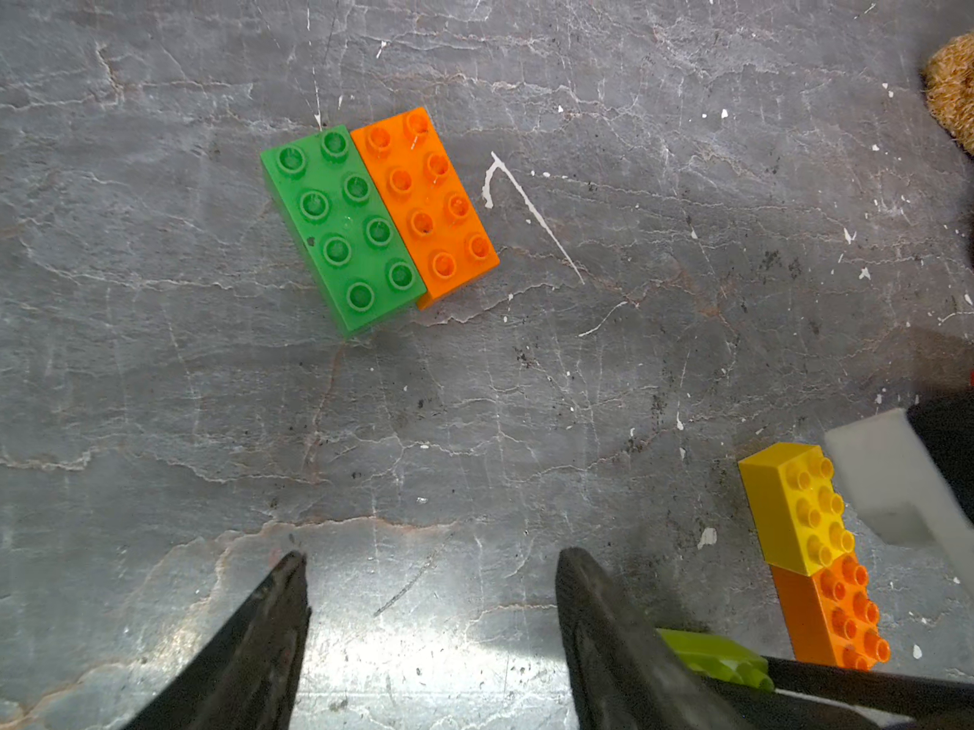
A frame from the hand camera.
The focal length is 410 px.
1. At what distance from the camera does the green brick at (x=342, y=228) appear, in millimetres?
Approximately 141 mm
2. Looking at the green brick at (x=342, y=228), how wide is it, in millimetres?
Approximately 33 mm
3. How distant is the orange brick at (x=428, y=203) from the green brick at (x=342, y=228), in millimetres?
Approximately 33 mm
4. Roughly how long would you say the green brick at (x=342, y=228) is, in millimetres?
Approximately 64 mm
5. depth from camera for the orange brick at (x=428, y=203)
Answer in millimetres.
Approximately 152 mm
